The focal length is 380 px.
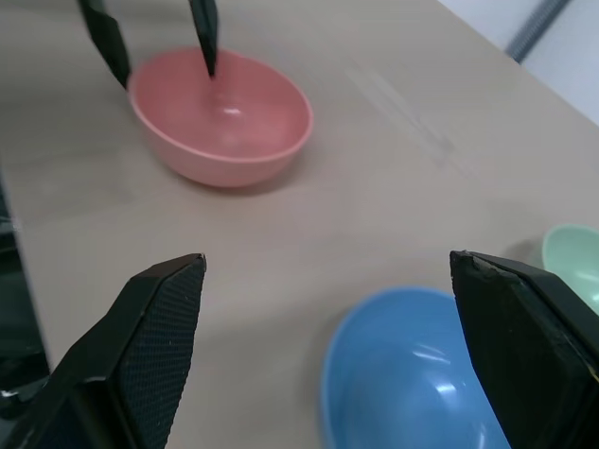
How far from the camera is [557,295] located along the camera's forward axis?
0.069 m

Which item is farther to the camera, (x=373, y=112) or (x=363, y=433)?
(x=373, y=112)

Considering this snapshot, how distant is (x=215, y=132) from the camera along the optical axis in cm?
32.2

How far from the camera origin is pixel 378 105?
1.467 feet

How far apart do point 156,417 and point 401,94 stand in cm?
48.9

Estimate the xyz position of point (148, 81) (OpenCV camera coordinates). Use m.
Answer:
(-0.115, -0.109, 0.280)

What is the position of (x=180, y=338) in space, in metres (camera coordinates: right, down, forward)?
(-0.026, 0.025, 0.080)

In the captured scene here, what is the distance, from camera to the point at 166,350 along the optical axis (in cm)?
7.2

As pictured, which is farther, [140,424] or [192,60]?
[192,60]

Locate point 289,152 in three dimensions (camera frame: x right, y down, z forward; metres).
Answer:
(-0.008, -0.053, 0.277)

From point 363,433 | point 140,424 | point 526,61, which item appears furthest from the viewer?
point 526,61

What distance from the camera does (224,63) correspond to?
0.321 meters

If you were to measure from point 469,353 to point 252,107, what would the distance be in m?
0.303

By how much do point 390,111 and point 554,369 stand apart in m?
0.425

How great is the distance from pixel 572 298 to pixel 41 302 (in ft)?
0.821

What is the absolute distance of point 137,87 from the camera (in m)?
0.267

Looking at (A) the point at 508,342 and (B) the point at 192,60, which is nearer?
(A) the point at 508,342

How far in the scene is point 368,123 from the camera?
0.416 metres

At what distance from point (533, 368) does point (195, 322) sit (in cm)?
7.2

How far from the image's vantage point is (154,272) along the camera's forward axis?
0.081 meters

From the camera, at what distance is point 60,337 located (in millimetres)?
205

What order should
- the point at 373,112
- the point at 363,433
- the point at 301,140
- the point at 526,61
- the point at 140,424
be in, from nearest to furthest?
the point at 140,424
the point at 363,433
the point at 301,140
the point at 373,112
the point at 526,61

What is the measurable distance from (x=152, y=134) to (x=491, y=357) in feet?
0.783
